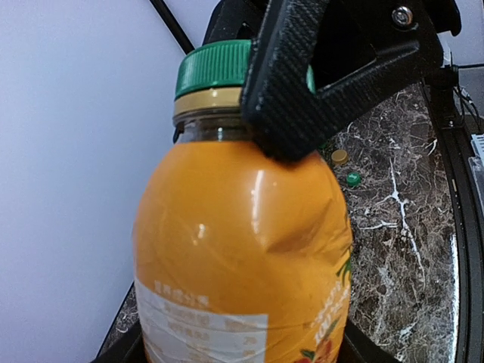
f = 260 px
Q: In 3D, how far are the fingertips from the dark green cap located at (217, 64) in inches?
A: 3.5 inches
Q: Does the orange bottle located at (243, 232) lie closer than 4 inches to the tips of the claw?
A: Yep
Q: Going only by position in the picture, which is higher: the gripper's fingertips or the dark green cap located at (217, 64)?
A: The dark green cap located at (217, 64)
